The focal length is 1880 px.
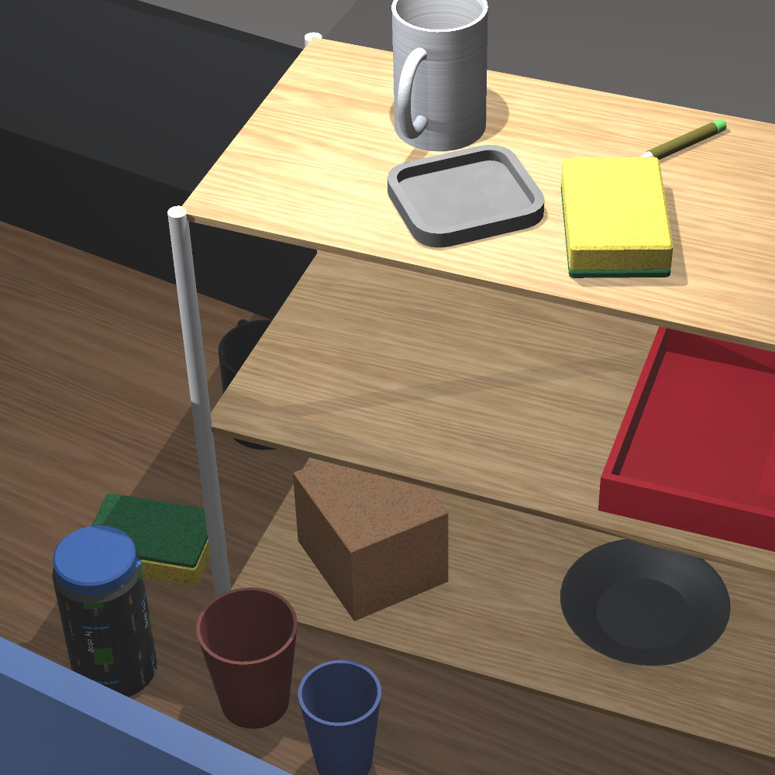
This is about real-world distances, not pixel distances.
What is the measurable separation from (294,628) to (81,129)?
1009 mm

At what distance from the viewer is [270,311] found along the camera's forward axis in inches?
93.43

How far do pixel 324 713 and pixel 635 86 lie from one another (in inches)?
94.51

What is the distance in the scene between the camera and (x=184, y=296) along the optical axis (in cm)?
144.2

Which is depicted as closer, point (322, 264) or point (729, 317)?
point (729, 317)

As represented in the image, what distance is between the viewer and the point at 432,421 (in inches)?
60.58

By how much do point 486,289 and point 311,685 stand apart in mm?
387

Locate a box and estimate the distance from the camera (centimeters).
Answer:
[370,535], 161.8 centimeters

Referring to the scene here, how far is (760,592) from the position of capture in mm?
1679

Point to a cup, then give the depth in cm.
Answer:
[341,703], 154.7 cm

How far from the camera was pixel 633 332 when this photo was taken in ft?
5.30

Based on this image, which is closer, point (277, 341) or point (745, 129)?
point (745, 129)

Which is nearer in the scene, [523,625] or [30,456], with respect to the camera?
[523,625]

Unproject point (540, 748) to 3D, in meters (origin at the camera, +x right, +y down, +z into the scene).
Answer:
(0.127, 0.300, 1.566)

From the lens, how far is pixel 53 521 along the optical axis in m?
1.77

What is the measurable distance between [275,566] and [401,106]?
508 millimetres

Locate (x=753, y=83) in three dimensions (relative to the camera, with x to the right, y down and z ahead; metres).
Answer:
(0.723, -0.600, 3.720)

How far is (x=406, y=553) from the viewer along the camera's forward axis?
5.389 ft

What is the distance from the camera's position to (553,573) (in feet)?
5.58
